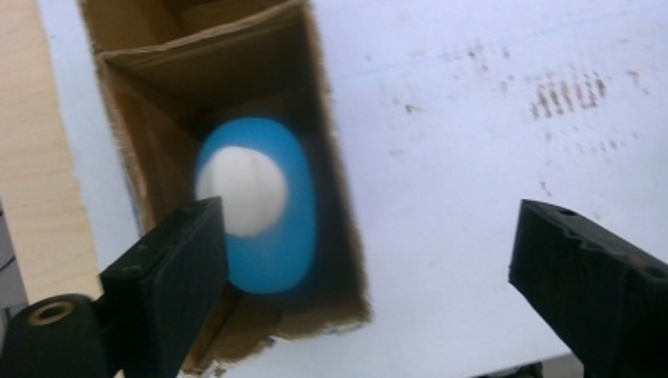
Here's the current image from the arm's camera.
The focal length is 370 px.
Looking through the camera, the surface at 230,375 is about 333 mm away.
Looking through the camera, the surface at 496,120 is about 336 mm away.
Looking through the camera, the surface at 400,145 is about 333 mm away.
